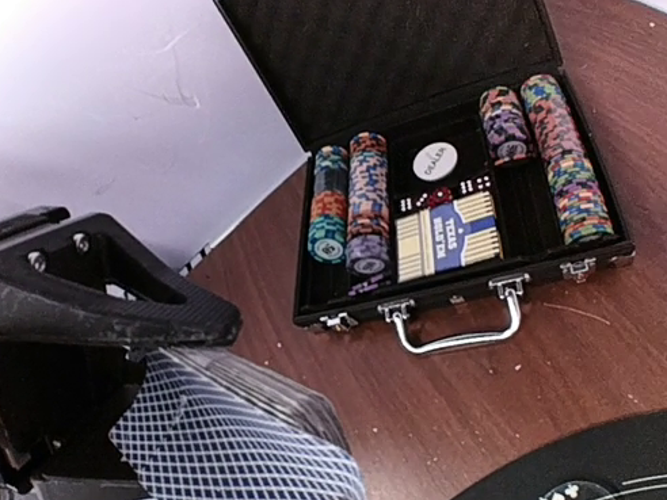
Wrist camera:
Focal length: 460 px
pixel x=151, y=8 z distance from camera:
442 mm
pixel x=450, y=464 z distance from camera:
310 mm
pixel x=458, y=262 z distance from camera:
357 mm
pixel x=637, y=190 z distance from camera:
326 mm
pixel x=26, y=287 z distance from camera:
104 mm
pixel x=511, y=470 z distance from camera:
281 mm
